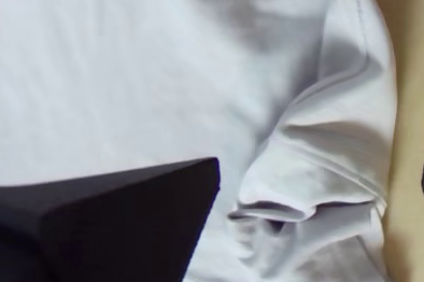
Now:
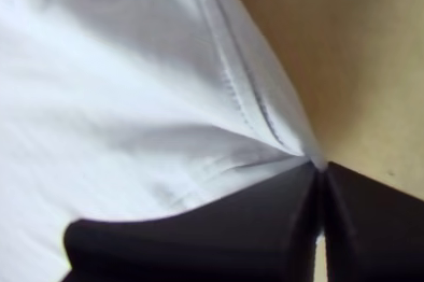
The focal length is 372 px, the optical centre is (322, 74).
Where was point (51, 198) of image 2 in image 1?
hidden
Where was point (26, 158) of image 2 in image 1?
hidden
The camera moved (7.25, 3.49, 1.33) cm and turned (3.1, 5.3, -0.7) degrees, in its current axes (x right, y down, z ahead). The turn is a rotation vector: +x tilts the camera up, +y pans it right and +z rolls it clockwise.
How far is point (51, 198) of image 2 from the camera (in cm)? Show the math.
In image 1: hidden, so can't triangulate
Estimated depth ~ 19.2 cm
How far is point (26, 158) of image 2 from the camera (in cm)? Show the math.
In image 1: hidden, so can't triangulate
Estimated depth ~ 18.7 cm
